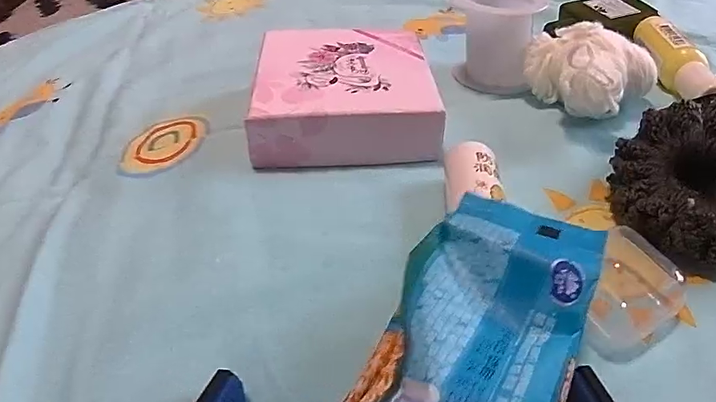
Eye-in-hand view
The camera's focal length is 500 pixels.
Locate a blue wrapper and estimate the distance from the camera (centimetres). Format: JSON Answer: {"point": [462, 396], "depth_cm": 9.4}
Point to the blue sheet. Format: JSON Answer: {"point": [45, 292]}
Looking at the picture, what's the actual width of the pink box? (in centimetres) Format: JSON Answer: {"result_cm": 7.3}
